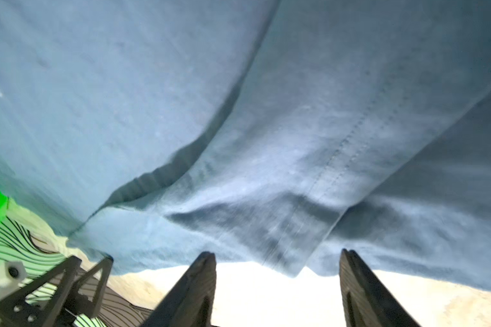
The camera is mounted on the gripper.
The side of the gripper that the cloth located at column 373, row 142 is on is the right.
Only counting the approach direction, the cloth located at column 373, row 142 is forward of the fingertip plane by 0.5 inches.
In the eye-in-hand camera, the up/down gap between the gripper's aim and the cloth located at column 373, row 142 is 2.0 inches up.
